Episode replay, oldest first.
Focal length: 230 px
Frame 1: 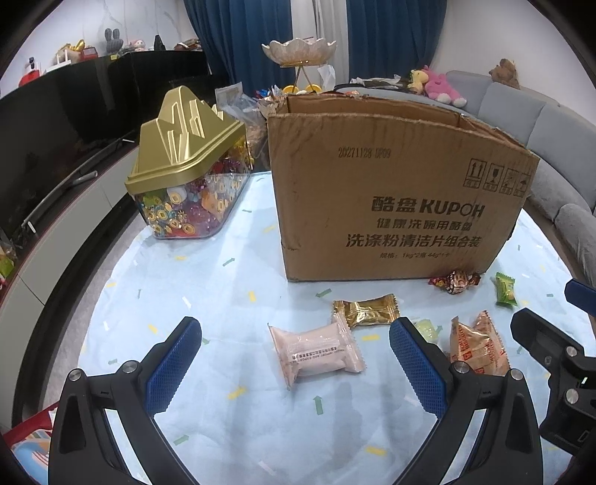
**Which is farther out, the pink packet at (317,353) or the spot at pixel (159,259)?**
The spot at pixel (159,259).

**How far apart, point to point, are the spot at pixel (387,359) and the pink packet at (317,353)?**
About 62 mm.

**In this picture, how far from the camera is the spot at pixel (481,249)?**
About 171 mm.

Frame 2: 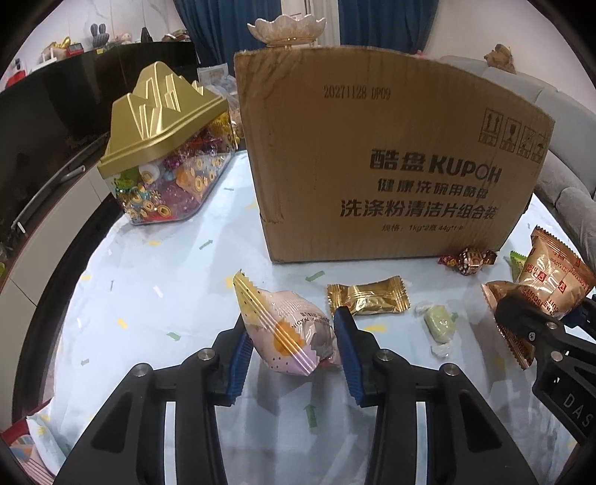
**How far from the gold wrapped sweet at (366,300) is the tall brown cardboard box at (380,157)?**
About 93 mm.

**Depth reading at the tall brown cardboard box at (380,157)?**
About 111 mm.

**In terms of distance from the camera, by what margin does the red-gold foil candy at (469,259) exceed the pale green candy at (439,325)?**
About 24 mm.

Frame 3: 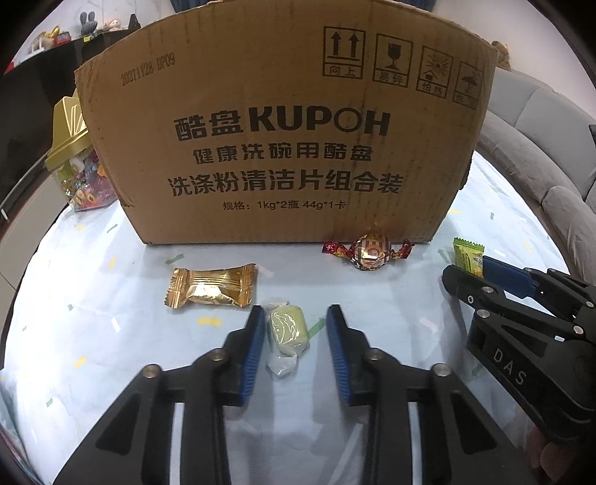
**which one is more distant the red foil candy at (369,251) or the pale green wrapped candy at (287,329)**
The red foil candy.

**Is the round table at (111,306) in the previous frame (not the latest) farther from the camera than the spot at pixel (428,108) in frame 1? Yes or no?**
No.

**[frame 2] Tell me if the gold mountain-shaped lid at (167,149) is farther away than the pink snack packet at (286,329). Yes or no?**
Yes.

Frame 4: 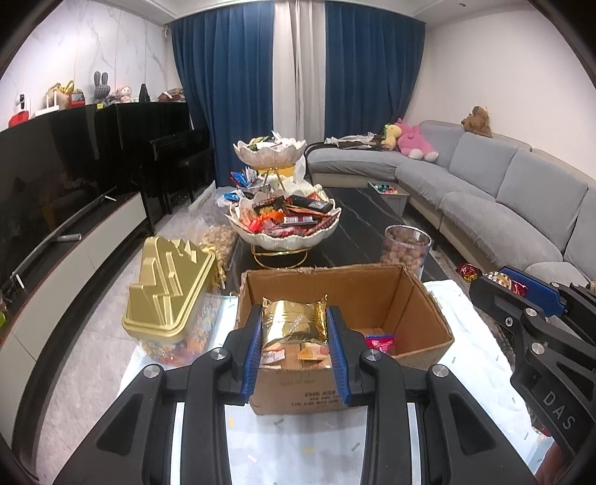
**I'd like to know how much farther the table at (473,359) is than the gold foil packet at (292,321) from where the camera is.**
About 192 mm.

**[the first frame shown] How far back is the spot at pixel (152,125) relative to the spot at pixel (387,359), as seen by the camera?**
About 36 mm.

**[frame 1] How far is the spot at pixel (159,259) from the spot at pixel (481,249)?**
About 367 mm.

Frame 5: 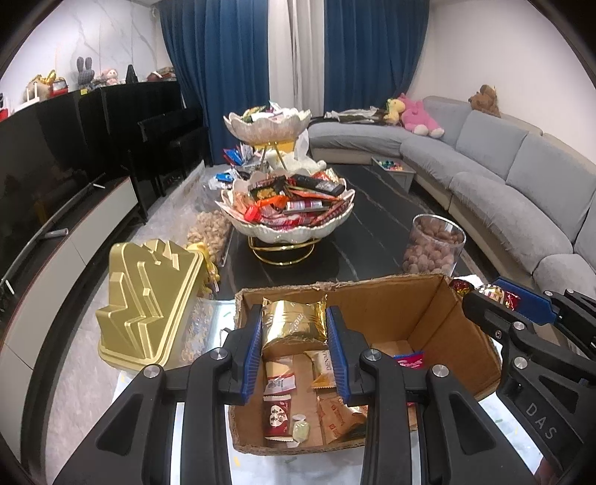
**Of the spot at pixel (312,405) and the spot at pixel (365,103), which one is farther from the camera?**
The spot at pixel (365,103).

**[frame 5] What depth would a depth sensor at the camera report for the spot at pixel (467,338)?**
About 180 mm.

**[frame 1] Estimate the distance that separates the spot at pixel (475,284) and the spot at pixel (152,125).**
About 392 mm.

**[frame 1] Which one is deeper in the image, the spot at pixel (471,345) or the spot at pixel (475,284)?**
The spot at pixel (475,284).

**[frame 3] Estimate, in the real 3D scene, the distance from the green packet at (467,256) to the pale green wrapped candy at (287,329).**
About 132 mm.

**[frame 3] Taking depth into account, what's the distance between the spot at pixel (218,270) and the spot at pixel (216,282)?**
About 9 mm.

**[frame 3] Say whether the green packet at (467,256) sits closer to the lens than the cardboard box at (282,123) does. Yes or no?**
No.

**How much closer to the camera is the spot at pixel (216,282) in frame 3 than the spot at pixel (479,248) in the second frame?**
27 mm.

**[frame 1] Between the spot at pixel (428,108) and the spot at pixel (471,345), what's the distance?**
About 261 mm.

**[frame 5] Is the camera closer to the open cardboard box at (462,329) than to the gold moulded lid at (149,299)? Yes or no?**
Yes.

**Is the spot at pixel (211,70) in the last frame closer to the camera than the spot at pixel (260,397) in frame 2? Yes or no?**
No.

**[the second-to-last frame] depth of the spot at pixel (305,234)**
About 515 mm.

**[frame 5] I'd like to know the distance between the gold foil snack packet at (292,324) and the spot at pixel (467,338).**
About 207 mm.

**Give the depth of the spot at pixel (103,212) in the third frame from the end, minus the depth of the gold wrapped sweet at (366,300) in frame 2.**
53 mm.

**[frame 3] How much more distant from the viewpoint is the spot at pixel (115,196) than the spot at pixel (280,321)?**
About 94 mm.

